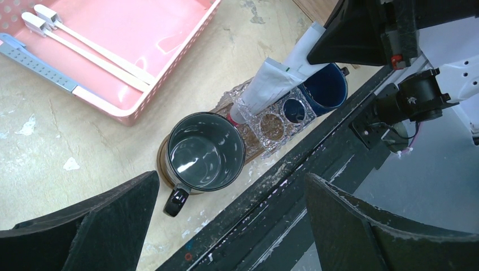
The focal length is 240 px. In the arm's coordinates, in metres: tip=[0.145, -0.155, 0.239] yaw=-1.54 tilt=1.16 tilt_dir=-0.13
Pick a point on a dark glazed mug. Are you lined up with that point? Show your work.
Dark glazed mug: at (205, 153)
Spot straight below the gripper: (195, 190)
Error right in the image ≈ 0.025 m
Error up in the image ≈ 0.058 m
Image right, in the arm's axes = (cos(yaw), sin(yaw)) = (cos(-1.54), sin(-1.54)) = (0.031, -1.000)
Image up, in the arm's axes = (-sin(yaw), cos(yaw)) = (1.000, 0.031)
Move = error right × image right + error up × image up = 0.025 × (0.031, -1.000) + 0.058 × (1.000, 0.031) = (0.059, -0.023) m
Goal = tip + move = (0.145, -0.155) + (0.059, -0.023) = (0.204, -0.178) m
Length of the move = √(0.059² + (-0.023)²) = 0.063 m
Lined up (within 0.02 m)? 0.063 ≥ 0.02, so no
